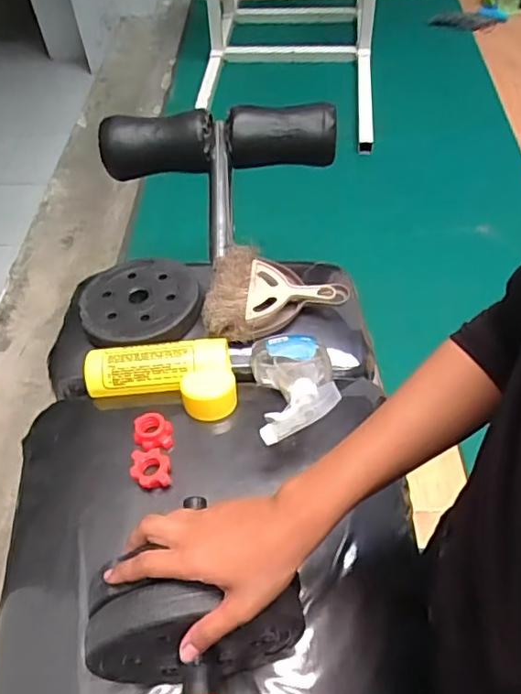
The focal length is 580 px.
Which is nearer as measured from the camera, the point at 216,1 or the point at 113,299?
the point at 113,299

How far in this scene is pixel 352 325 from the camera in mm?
843

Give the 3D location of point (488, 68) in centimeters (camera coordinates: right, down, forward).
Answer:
(80.9, -99.0, 209.1)

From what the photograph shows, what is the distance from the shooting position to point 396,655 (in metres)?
0.533

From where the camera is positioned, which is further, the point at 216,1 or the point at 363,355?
the point at 216,1

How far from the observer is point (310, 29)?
228.7cm

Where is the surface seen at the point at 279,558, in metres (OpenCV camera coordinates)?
(0.013, 0.143, 0.391)

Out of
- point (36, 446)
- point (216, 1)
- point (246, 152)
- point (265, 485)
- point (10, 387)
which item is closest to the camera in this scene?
point (265, 485)

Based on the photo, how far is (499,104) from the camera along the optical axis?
6.940 ft

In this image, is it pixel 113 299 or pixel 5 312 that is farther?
pixel 5 312

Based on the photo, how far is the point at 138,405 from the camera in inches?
28.58

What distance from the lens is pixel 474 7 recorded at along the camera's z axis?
2.226 m

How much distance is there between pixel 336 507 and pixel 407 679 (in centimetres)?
24.5

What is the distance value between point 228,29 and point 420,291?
5.296ft

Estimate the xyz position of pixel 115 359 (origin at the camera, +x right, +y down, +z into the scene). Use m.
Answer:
(-0.181, 0.015, 0.719)

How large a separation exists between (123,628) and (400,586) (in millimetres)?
281

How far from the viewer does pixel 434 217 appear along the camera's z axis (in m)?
1.853

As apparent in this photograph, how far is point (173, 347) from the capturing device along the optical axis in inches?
28.34

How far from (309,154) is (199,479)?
79.8 cm

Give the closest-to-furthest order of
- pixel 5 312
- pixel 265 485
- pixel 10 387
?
pixel 265 485 → pixel 10 387 → pixel 5 312

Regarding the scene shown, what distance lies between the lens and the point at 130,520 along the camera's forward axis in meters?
0.609

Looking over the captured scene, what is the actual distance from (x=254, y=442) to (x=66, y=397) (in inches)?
11.42

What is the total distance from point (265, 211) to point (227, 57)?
774 millimetres
